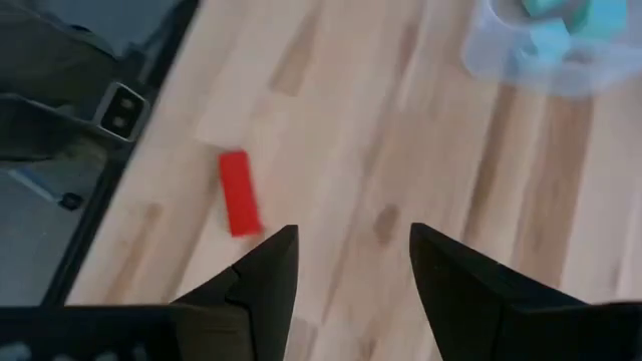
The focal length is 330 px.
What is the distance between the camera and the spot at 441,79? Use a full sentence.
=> In this image, the depth of the spot at 441,79 is roughly 313 mm.
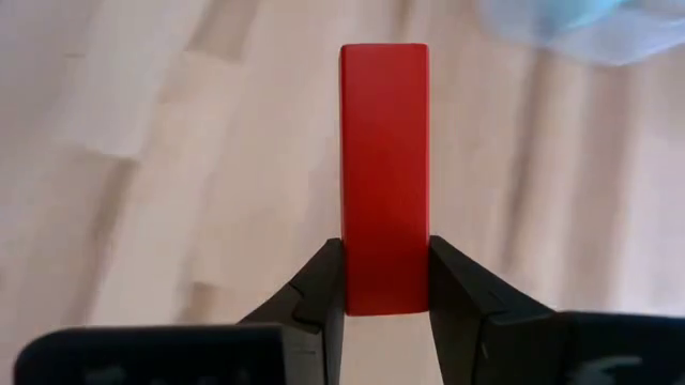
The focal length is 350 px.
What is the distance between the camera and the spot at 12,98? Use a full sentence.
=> In this image, the depth of the spot at 12,98 is roughly 181 mm.
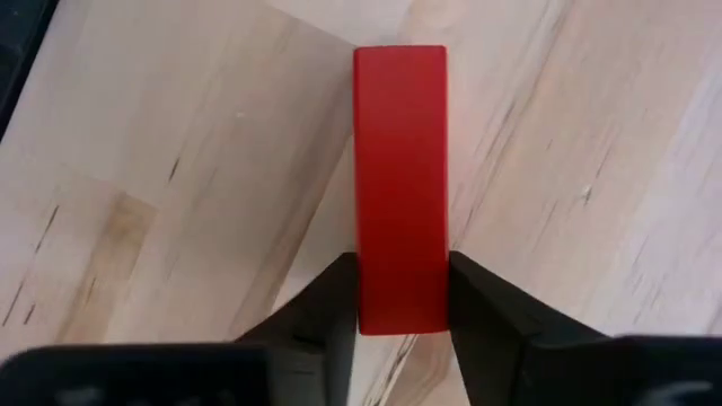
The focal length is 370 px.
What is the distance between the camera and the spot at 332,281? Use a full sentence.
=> In this image, the depth of the spot at 332,281 is roughly 84 mm.
